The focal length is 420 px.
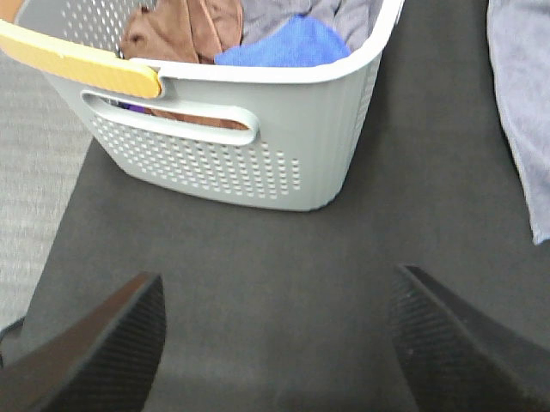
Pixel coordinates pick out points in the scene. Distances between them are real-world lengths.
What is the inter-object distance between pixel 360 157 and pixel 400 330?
0.319 metres

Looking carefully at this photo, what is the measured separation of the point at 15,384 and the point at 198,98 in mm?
205

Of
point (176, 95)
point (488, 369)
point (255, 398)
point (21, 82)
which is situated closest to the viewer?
point (488, 369)

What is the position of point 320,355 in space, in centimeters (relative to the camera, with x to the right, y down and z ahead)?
(3.7, 13.3, 33.5)

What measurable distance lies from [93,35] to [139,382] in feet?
1.194

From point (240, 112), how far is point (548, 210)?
295mm

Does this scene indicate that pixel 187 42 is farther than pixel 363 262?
Yes

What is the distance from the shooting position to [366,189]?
0.403 metres

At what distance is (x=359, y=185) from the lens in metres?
0.406

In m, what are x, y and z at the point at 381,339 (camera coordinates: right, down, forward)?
(0.085, 0.120, 0.337)

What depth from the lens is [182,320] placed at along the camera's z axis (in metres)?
0.357

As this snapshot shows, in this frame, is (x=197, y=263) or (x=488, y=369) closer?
(x=488, y=369)

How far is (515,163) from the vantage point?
1.327 ft

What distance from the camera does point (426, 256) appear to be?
368mm

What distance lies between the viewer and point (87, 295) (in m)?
0.373

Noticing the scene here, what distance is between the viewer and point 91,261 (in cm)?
38.9

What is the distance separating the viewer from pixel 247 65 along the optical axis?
0.414 metres

